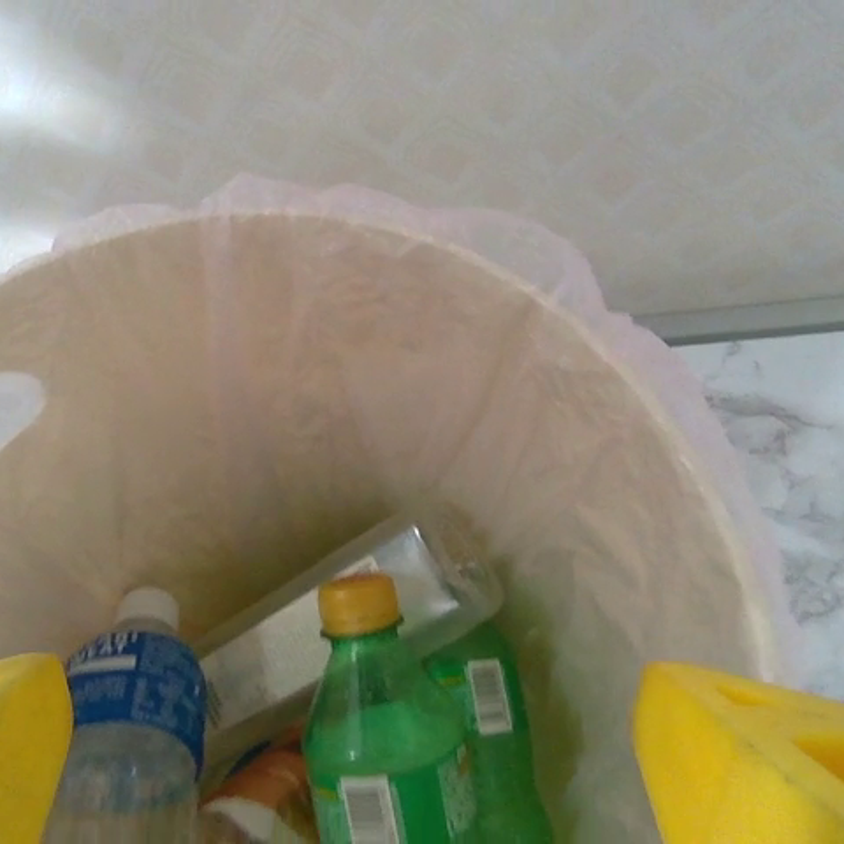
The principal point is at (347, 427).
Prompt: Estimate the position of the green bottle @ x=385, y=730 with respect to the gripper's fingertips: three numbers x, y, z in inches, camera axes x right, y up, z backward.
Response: (0.5, -2.8, -5.9)

